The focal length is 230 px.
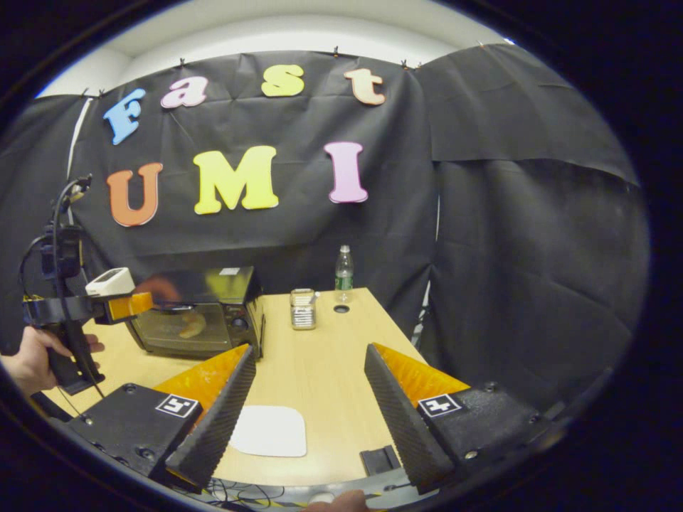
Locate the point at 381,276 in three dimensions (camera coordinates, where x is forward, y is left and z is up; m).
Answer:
(1.084, -0.196, -0.110)

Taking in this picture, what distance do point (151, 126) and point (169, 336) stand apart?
3.239ft

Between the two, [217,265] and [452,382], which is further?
[217,265]

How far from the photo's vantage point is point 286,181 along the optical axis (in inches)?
34.58

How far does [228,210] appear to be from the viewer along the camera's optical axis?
0.838 meters

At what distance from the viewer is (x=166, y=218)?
0.724 m

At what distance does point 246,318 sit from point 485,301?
883mm

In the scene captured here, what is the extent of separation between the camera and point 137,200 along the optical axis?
0.642m

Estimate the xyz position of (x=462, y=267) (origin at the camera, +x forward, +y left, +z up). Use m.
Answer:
(0.928, -0.551, -0.056)

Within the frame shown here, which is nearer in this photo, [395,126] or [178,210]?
[178,210]

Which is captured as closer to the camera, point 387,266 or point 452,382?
point 452,382

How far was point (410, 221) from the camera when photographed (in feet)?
3.404

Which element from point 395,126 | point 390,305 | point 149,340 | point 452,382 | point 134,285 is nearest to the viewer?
point 452,382

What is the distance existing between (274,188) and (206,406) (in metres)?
0.927

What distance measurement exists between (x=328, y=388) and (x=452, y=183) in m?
1.031

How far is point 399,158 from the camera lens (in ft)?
3.178

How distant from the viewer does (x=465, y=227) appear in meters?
0.892

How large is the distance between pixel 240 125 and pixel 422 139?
864 mm

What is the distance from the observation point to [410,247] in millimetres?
1078

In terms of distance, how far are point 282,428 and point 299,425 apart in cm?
3.3

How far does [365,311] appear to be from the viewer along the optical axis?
2.452ft

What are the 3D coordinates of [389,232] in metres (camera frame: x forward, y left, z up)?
(1.043, -0.226, 0.122)

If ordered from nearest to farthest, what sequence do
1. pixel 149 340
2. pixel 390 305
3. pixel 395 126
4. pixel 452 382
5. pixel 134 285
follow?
pixel 452 382 → pixel 149 340 → pixel 134 285 → pixel 395 126 → pixel 390 305
